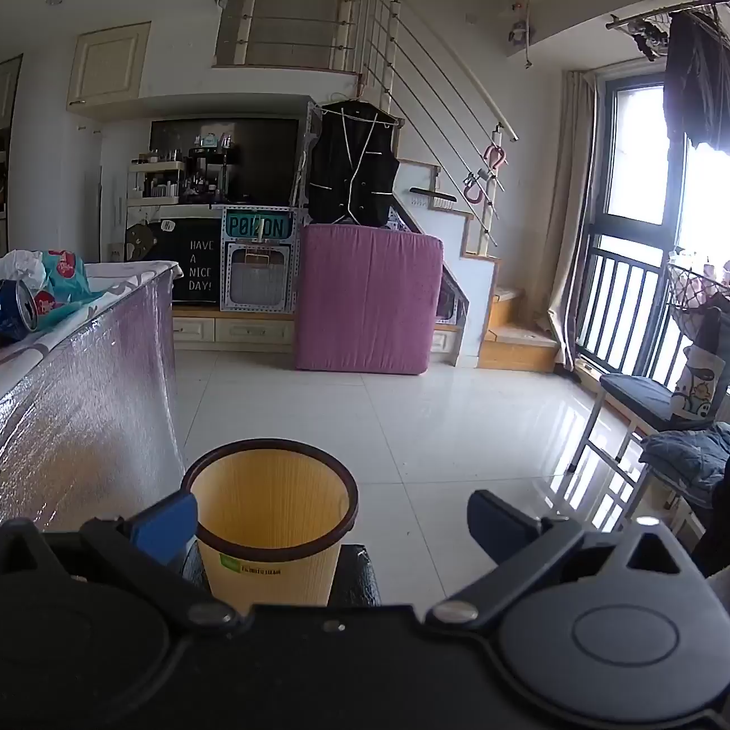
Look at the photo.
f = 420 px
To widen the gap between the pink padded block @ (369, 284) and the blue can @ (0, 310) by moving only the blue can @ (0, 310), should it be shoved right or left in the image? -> left
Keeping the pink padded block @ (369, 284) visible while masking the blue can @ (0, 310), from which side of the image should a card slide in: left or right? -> left
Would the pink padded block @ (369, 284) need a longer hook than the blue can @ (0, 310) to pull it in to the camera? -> yes
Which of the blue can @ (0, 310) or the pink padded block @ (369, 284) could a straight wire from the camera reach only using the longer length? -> the pink padded block
